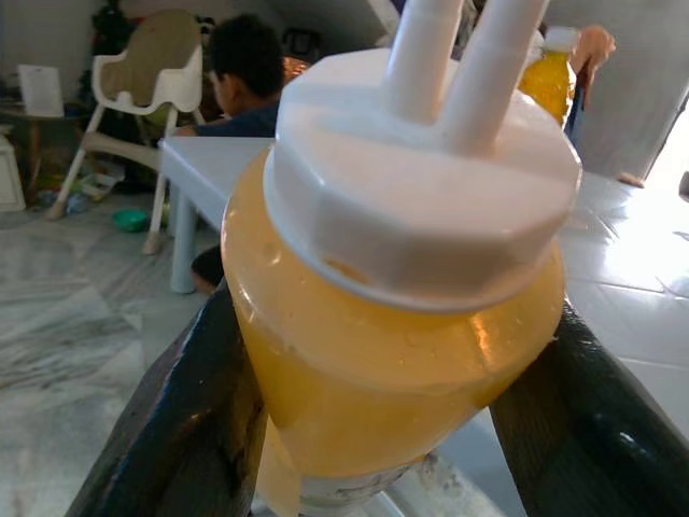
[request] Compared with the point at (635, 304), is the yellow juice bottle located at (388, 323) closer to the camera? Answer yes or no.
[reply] yes
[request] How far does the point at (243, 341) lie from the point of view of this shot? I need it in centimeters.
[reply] roughly 6.2 centimeters
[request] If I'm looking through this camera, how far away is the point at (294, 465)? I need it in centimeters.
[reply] roughly 8.5 centimeters
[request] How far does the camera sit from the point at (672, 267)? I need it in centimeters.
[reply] roughly 55.2 centimeters
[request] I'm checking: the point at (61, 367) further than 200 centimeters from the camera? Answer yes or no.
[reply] no
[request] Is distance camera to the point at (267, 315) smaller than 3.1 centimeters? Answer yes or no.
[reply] no
